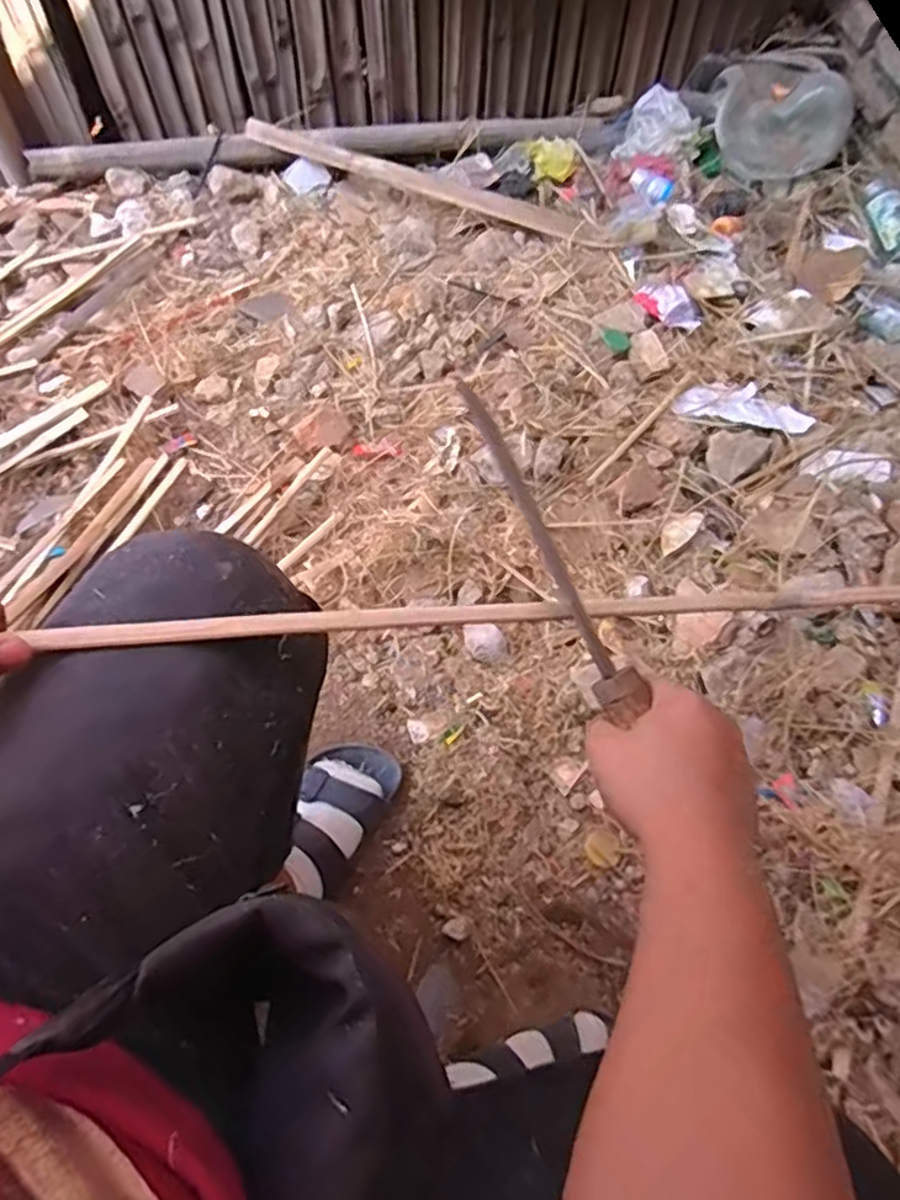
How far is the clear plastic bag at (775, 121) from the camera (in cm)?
124.0
